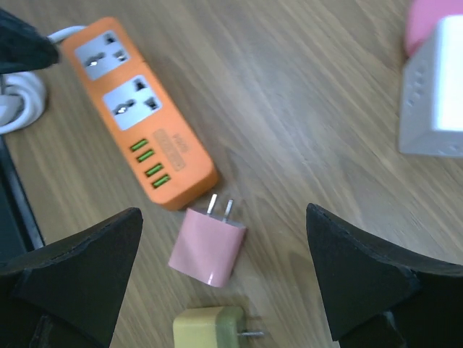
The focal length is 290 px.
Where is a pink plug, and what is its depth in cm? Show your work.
Position in the image: (206, 248)
Edge pixels: (181, 228), (239, 249)
Size in pixels = √((239 - 181)² + (249 - 228)²) = 62 px
Actual size ≈ 4.2 cm
Depth = focal length × actual size / size in pixels = 290 × 4.2 / 62 = 19.6 cm
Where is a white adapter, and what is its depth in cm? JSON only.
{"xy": [431, 109], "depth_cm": 13.9}
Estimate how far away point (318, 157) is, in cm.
20.3
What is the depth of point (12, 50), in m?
0.108
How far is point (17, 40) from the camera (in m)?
0.106
